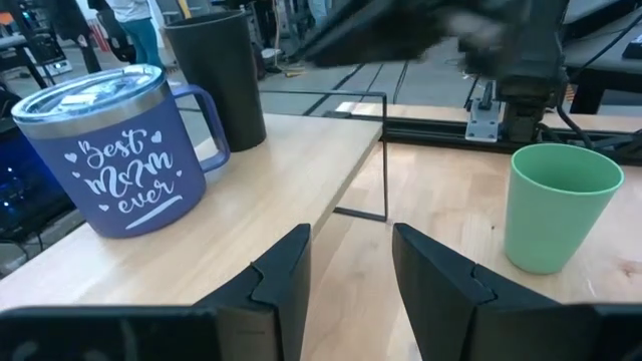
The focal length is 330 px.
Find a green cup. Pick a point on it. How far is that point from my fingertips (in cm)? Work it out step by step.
Where the fingertips would meet: pixel (353, 240), depth: about 11.0 cm
Green cup: pixel (567, 179), depth: about 32.6 cm
Forward = object depth - fingertip depth = 32.6 - 11.0 = 21.6 cm
Right of the fingertips: about 23.7 cm
Down from the fingertips: about -2.3 cm
Distance = sqrt(forward^2 + right^2 + down^2) = sqrt(21.6^2 + 23.7^2 + (-2.3)^2) = 32.1 cm
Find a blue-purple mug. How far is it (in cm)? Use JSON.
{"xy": [101, 125], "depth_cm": 20.9}
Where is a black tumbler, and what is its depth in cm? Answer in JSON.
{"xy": [208, 36], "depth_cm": 28.0}
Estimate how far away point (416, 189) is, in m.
0.499
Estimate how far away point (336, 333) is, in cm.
32.3
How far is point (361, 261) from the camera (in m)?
0.397
